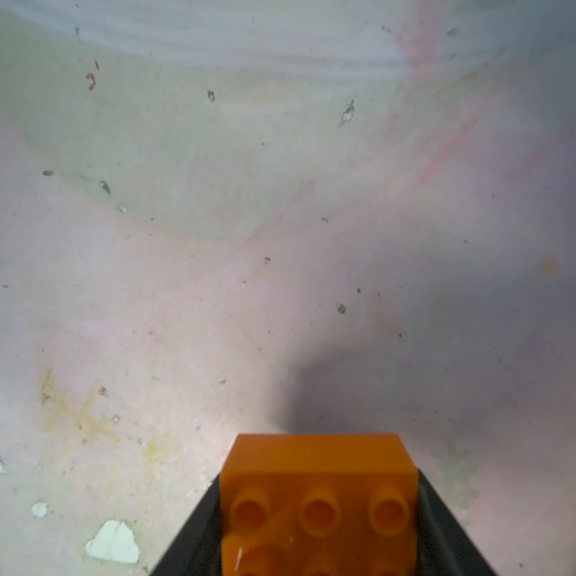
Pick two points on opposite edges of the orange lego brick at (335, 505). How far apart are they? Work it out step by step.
True span ≈ 4.1 cm
Edges: (220, 505), (416, 505)
Apparent span = 416 - 220 = 196 px
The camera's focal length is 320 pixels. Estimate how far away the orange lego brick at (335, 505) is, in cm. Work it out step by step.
Distance = focal length * true span / apparent span = 320 * 4.1 / 196 = 6.7 cm
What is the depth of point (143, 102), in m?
0.113
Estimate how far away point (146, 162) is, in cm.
11.5
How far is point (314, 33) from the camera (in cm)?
10.9
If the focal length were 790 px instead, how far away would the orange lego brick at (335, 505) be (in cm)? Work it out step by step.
Distance = focal length * true span / apparent span = 790 * 4.1 / 196 = 16.5 cm
